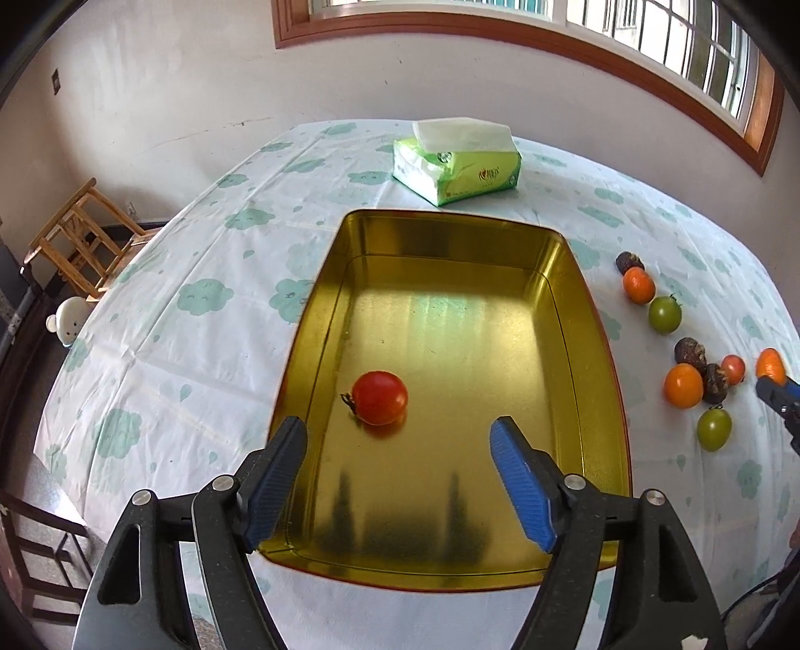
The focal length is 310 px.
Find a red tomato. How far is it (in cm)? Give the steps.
Pixel: (376, 398)
Edge pixels: (358, 417), (398, 378)
Size in the image = √((398 − 358)² + (417 − 378)²) = 56 px
Physical size ≈ 3.1 cm
Distance from the camera = focal length × physical size / size in the image = 310 × 3.1 / 56 = 17.2 cm
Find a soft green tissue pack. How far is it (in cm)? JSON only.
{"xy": [454, 159], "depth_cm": 27.9}
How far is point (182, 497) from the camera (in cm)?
6.6
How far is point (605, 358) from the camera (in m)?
0.148
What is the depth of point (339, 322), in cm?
22.2
